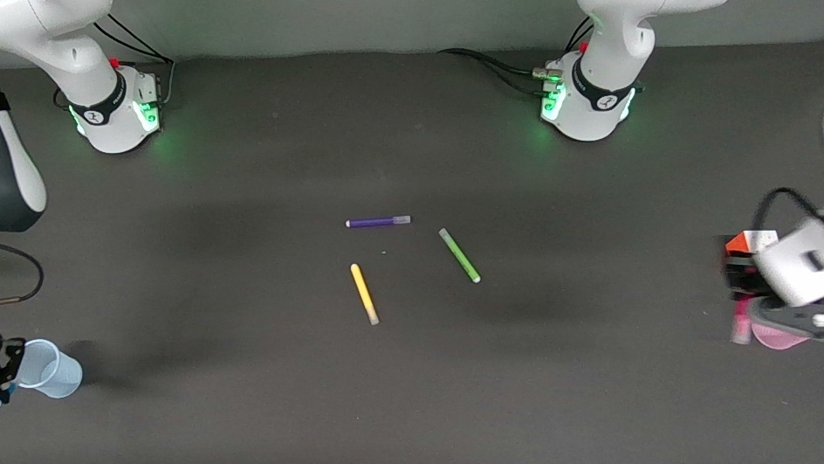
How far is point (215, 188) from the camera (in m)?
1.23
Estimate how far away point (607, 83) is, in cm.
108.6
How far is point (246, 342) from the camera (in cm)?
110.4
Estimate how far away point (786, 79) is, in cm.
126.3
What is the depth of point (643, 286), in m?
1.10
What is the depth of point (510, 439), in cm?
101.6
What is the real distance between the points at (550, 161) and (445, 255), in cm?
31.9
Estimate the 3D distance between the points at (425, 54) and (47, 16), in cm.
79.1
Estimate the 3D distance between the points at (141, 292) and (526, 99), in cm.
93.2
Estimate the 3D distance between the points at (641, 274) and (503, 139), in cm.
40.1
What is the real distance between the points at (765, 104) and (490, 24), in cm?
62.0
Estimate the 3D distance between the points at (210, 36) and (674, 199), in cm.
107.0
